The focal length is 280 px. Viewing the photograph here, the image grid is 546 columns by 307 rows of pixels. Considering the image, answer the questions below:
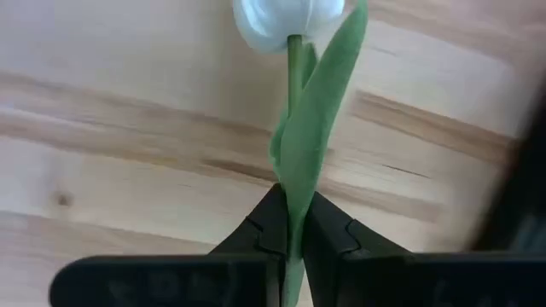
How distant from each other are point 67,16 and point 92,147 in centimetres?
5.0

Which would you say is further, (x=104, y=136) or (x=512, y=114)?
(x=512, y=114)

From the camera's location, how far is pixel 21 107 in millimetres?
108

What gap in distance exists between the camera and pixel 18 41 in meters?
0.102

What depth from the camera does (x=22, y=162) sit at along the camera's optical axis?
11.3cm

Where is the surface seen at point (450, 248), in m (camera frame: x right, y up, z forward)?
(0.102, -0.056, 0.156)

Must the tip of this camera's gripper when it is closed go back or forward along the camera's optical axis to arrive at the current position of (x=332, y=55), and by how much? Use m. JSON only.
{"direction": "back", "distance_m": 0.023}

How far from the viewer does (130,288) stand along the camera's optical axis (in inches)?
1.33

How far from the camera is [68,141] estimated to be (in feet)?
0.372

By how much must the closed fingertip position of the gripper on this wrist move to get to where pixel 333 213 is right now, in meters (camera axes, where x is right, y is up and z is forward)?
(0.007, 0.001, -0.031)

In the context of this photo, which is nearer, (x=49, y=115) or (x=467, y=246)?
(x=49, y=115)

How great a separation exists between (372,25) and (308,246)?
9.4 centimetres

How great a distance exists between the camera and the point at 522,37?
0.128 m

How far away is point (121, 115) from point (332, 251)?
0.322 feet

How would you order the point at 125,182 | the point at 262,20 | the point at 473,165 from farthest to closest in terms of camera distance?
the point at 473,165 → the point at 125,182 → the point at 262,20

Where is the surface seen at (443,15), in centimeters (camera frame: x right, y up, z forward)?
(7.5, 5.9, 12.0)

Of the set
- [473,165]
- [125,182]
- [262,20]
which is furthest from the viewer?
[473,165]

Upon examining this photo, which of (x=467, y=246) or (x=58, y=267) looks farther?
(x=467, y=246)

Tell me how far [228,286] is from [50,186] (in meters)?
0.122

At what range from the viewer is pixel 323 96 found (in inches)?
3.45

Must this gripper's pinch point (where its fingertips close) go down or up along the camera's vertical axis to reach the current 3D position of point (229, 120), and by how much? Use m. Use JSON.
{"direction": "up", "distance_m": 0.032}

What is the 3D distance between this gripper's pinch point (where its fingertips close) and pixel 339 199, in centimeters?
3.7

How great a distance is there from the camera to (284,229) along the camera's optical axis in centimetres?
7.0

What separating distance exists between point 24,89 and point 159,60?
2.08 inches

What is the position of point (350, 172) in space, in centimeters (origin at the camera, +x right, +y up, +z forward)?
(3.8, -1.1, 13.5)

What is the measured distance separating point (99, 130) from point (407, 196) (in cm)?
14.8

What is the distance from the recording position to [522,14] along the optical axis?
125 mm
